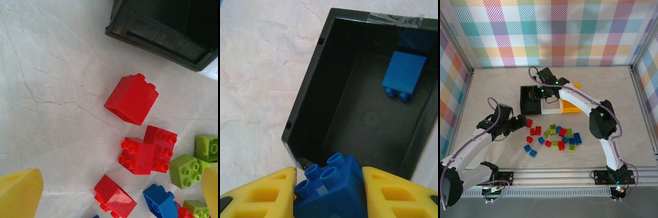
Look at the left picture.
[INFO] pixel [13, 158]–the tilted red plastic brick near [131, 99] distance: 0.116 m.
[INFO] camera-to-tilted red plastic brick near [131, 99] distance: 0.167 m.
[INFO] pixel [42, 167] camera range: 0.170 m.
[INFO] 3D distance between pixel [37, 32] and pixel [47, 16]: 0.017 m.
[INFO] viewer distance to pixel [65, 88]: 0.173 m.
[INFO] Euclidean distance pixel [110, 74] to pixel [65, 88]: 0.048 m.
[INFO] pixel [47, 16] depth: 0.162 m.
